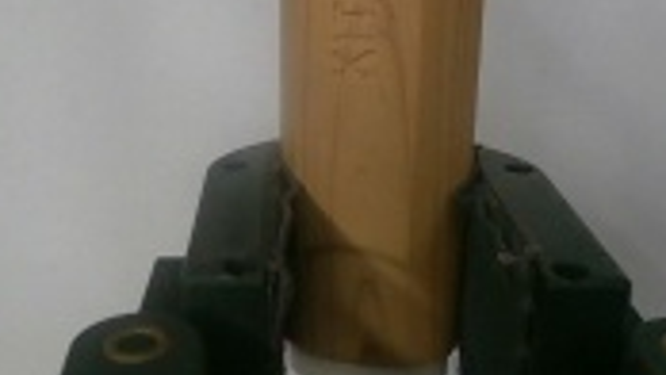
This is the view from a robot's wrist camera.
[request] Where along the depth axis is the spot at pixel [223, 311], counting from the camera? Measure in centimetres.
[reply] 7.6 centimetres.
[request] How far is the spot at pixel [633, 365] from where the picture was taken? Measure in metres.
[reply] 0.073 metres.
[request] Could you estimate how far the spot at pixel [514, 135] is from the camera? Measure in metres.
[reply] 0.189 metres.
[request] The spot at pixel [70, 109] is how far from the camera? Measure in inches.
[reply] 8.0 inches.
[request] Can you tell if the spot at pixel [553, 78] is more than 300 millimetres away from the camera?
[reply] No.
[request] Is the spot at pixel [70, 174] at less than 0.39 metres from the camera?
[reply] Yes.
